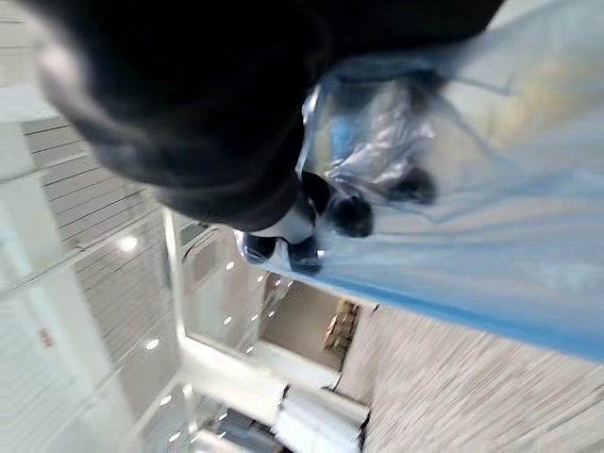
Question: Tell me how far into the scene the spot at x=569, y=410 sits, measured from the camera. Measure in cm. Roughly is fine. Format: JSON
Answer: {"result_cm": 89}

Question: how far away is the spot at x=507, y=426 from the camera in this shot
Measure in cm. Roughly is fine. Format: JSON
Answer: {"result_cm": 110}

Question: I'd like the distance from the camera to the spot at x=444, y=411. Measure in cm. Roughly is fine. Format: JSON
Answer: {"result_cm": 156}

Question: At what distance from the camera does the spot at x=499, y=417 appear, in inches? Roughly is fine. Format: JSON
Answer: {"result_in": 45}

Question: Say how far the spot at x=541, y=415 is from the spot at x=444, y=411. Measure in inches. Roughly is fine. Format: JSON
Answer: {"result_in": 26}

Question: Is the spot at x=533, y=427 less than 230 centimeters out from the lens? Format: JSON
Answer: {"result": true}

